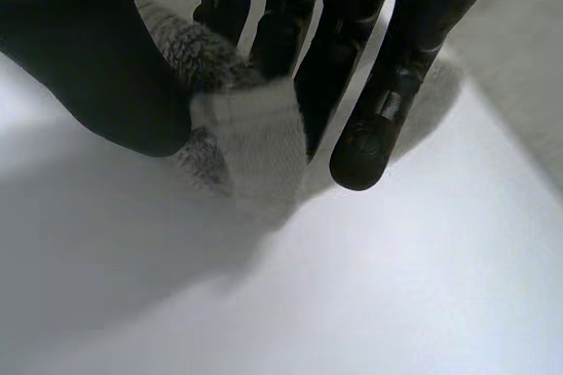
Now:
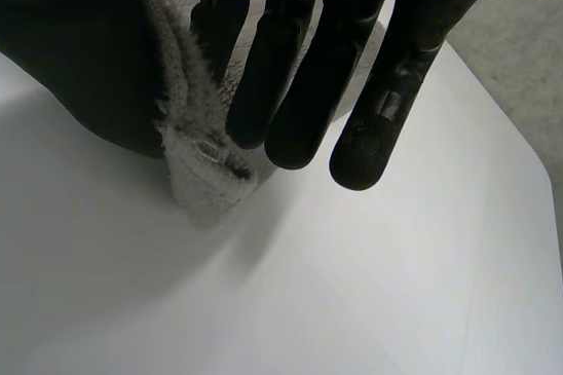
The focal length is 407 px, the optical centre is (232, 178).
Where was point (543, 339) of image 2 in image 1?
out of view
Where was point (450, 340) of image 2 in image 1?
out of view
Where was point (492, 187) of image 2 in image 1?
out of view
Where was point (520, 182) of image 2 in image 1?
out of view
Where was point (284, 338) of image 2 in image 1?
out of view
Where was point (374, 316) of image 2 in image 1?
out of view
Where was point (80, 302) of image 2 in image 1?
out of view
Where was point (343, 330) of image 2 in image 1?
out of view
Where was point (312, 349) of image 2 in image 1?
out of view
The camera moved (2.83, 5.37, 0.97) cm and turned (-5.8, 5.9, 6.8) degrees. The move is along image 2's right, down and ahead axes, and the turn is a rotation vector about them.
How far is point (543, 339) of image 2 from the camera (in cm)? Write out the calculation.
Same point in image 1: out of view, so can't triangulate
Estimated depth ≈ 30.6 cm
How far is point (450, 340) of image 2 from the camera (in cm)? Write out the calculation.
Same point in image 1: out of view, so can't triangulate
Estimated depth ≈ 22.3 cm
